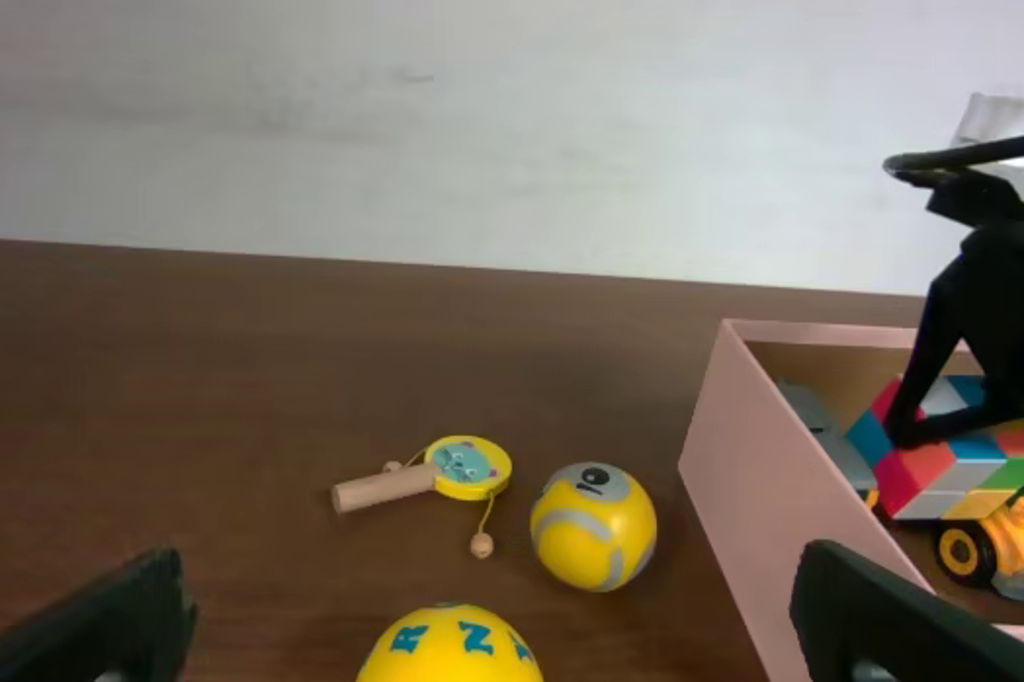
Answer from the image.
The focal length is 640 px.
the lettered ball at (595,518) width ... 0.053 m
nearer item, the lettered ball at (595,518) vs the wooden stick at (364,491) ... the lettered ball
